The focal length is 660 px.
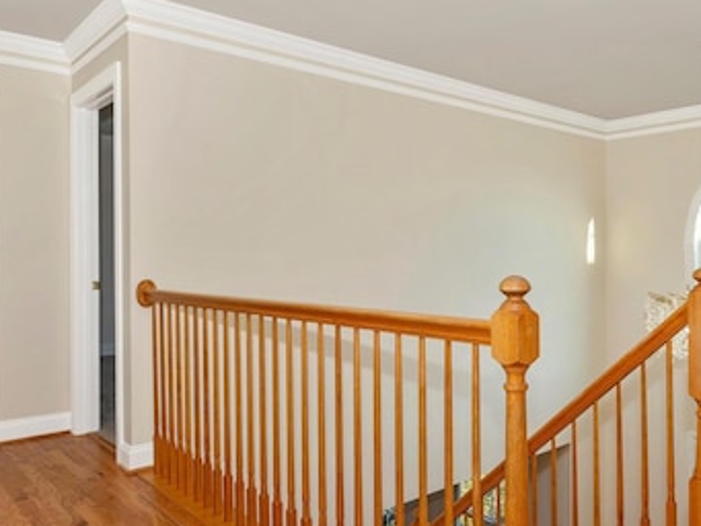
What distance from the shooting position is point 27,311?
4.05 meters

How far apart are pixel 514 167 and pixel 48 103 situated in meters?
3.15

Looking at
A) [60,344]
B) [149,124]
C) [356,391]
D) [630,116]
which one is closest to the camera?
[356,391]

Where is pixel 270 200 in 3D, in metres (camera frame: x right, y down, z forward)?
(-0.43, -0.35, 3.84)

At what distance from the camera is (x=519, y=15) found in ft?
11.1

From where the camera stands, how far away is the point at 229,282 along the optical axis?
3.68 metres

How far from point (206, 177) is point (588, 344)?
3689 millimetres

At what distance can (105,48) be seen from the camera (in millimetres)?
3702

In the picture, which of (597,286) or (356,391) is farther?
(597,286)

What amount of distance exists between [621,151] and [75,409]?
4715 millimetres

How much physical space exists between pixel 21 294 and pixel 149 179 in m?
1.20

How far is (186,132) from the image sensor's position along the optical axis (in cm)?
357

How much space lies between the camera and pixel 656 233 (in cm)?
536

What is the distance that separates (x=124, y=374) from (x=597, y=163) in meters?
4.29

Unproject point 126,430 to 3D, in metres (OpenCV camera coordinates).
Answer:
(-1.09, 0.84, 3.43)

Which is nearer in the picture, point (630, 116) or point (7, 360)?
point (7, 360)

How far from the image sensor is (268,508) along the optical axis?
2441mm

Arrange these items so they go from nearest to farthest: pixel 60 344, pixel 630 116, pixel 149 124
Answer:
pixel 149 124, pixel 60 344, pixel 630 116

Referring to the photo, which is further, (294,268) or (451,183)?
(451,183)

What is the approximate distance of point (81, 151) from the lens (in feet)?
13.7

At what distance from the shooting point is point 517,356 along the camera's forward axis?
4.73ft

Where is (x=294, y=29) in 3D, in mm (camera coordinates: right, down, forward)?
(-279, -1279, 3763)

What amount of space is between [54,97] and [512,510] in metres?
3.73
